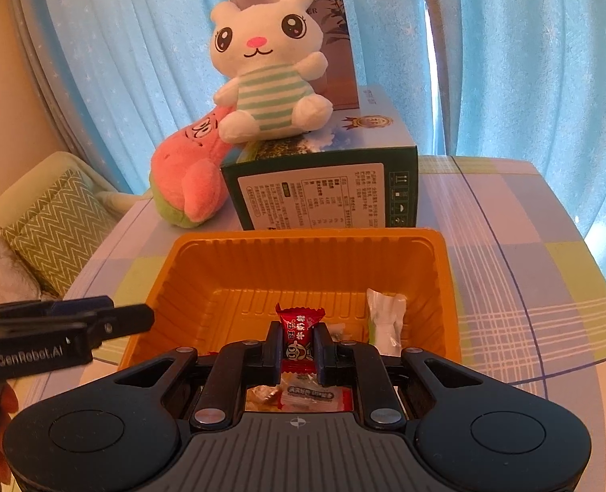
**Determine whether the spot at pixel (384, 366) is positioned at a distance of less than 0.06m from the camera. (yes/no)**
no

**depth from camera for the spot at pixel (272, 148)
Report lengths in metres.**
approx. 0.299m

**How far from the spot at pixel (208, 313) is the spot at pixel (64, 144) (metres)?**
approx. 1.432m

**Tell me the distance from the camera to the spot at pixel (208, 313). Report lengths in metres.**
approx. 0.314m

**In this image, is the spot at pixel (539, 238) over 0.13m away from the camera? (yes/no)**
yes

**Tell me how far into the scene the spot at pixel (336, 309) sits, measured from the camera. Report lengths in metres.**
approx. 0.291m

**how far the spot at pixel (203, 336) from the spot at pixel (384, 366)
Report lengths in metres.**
approx. 0.258m

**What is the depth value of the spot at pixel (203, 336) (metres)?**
approx. 0.294m

